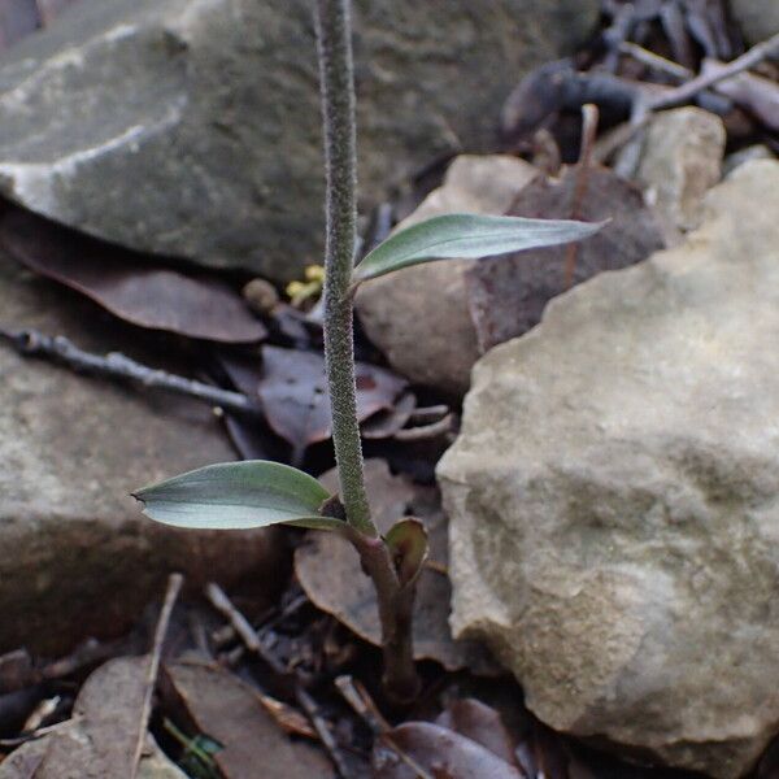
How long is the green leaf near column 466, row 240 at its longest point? 24 millimeters
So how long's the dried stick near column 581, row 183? 23 millimeters
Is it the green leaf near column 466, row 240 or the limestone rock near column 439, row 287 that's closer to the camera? The green leaf
